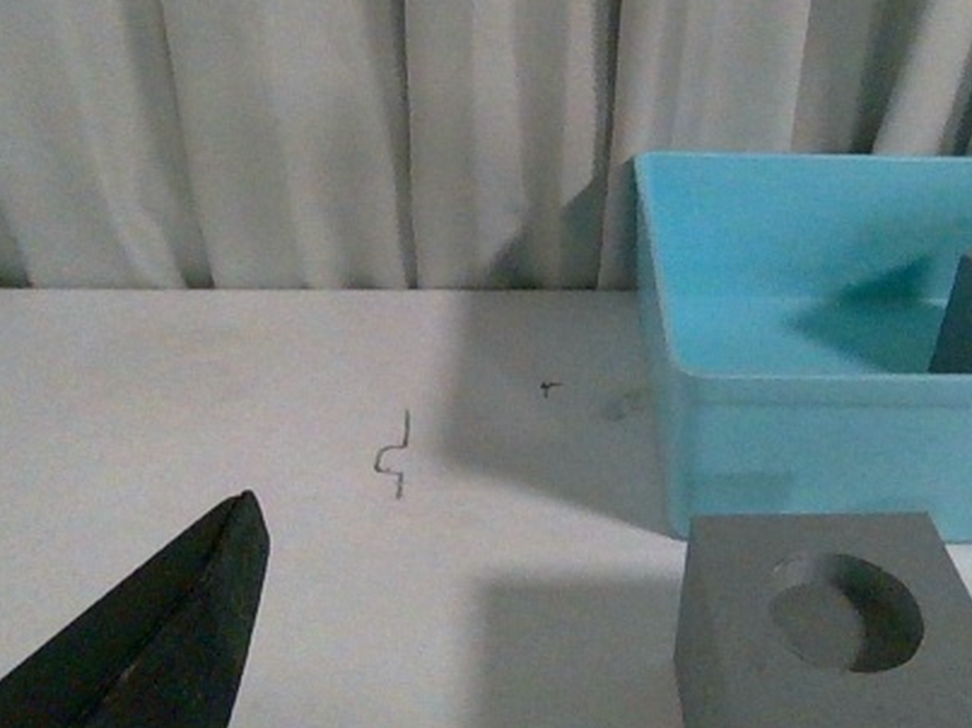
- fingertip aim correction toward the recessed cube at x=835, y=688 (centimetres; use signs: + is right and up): [+7.8, -17.7]
